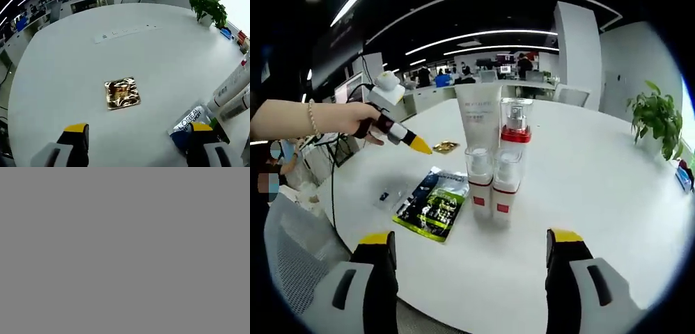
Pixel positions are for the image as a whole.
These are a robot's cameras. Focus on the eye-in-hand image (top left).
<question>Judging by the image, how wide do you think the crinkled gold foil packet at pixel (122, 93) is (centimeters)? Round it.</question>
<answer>6 centimeters.</answer>
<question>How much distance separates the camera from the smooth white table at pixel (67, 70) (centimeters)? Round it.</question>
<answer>22 centimeters.</answer>
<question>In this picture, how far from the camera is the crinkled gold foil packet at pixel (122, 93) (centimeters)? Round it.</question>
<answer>20 centimeters.</answer>
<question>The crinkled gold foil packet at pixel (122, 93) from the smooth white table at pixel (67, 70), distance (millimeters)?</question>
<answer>165 millimeters.</answer>
